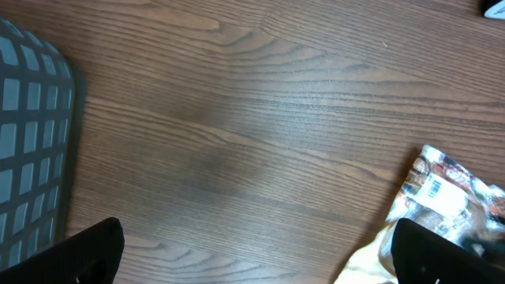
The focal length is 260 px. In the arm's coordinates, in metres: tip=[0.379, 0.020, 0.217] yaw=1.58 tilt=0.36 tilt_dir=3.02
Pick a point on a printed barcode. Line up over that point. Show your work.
Printed barcode: at (435, 185)
Spot straight below the gripper: (244, 152)
Error right in the image ≈ 0.252 m
Error up in the image ≈ -0.042 m
Image right, in the arm's axes = (cos(yaw), sin(yaw)) = (cos(1.58), sin(1.58)) = (-0.009, 1.000)
Image up, in the arm's axes = (-sin(yaw), cos(yaw)) = (-1.000, -0.009)
Move = error right × image right + error up × image up = 0.252 × (-0.009, 1.000) + (-0.042) × (-1.000, -0.009) = (0.040, 0.252) m
Goal = tip + move = (0.379, 0.020) + (0.040, 0.252) = (0.419, 0.272) m
Length of the move = √(0.040² + 0.252²) = 0.255 m
Lined up already (within 0.02 m)? 0.255 ≥ 0.02, so no
